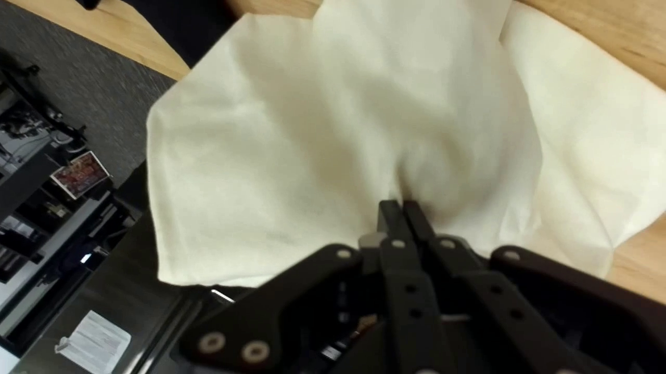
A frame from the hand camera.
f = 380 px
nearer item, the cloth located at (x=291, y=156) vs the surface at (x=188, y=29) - the cloth located at (x=291, y=156)
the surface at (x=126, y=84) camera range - 288.9 centimeters
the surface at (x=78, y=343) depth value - 180.8 centimeters
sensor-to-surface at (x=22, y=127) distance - 429.0 centimeters
